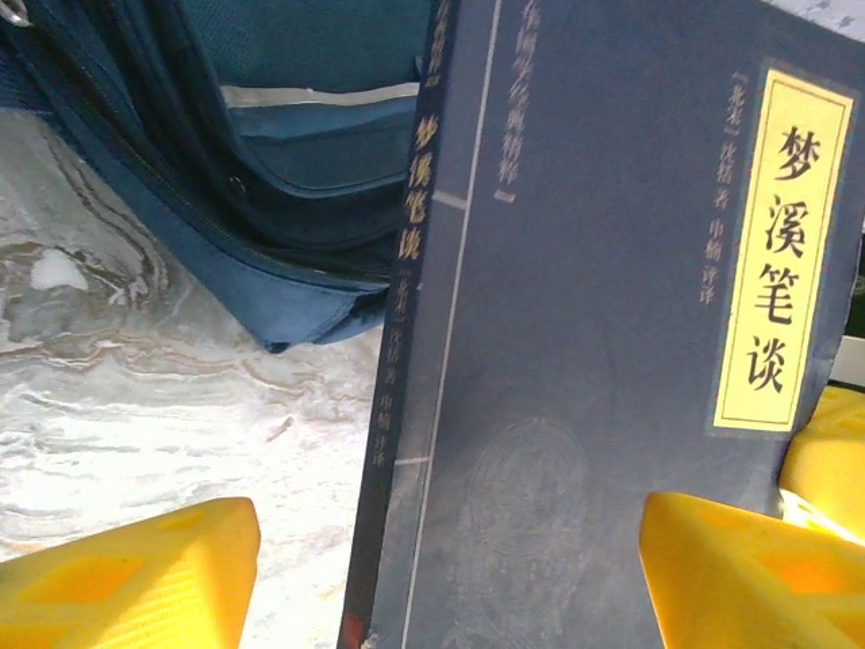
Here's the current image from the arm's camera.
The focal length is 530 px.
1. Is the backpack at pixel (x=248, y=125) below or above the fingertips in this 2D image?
Above.
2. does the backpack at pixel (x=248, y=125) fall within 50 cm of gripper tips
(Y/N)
Y.
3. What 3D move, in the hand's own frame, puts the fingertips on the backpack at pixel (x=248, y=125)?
9.0 cm left, 4.7 cm up, 19.2 cm forward.
